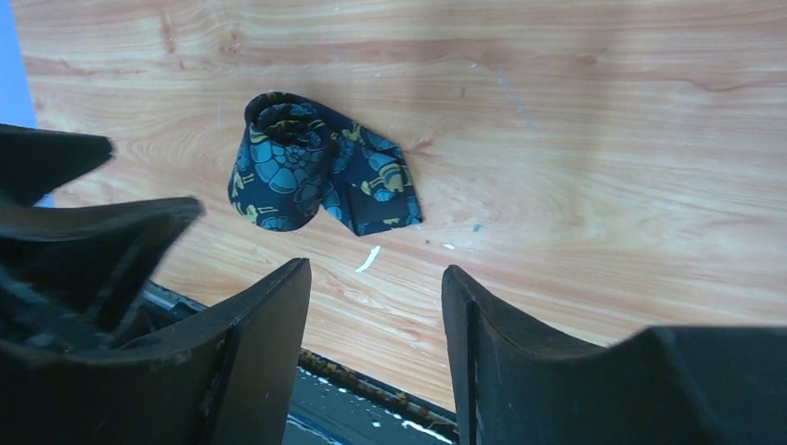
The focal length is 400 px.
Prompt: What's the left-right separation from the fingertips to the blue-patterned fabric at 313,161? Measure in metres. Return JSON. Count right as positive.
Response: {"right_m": -0.04}

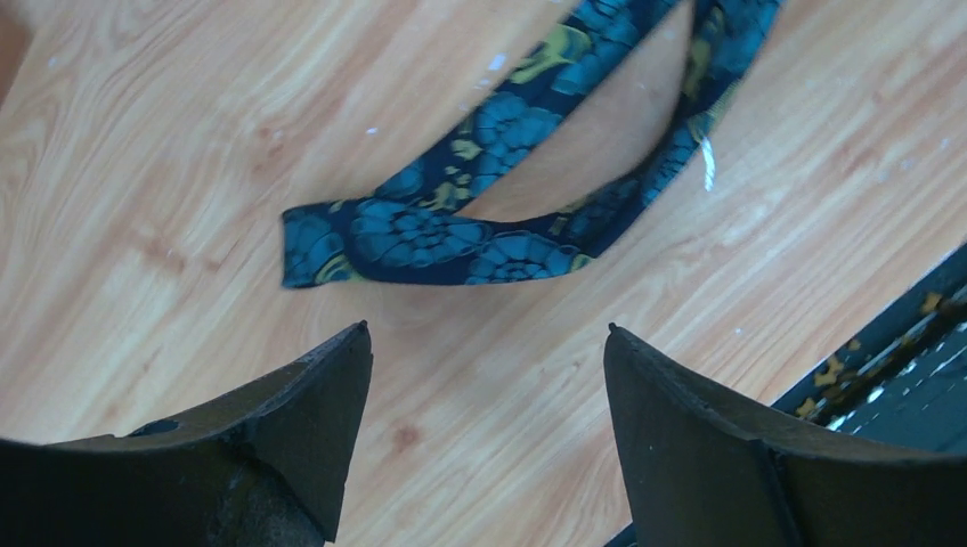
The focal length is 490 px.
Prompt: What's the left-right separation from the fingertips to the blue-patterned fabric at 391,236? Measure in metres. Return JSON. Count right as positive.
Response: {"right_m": -0.04}

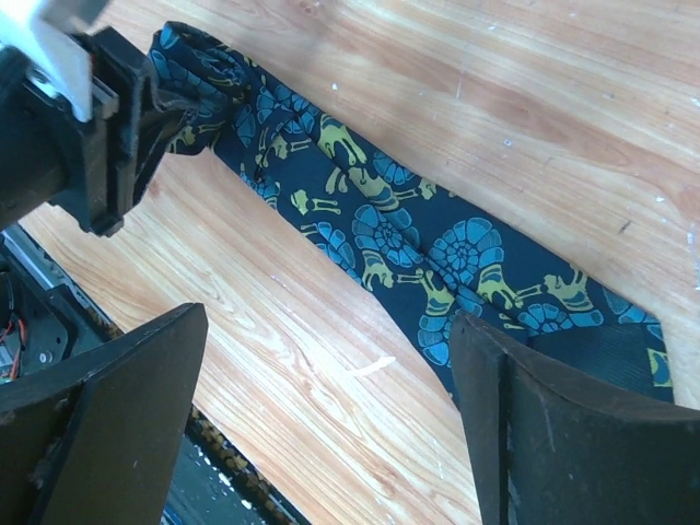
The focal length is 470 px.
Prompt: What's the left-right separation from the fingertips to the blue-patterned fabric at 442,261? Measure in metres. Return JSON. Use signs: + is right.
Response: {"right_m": 0.06}

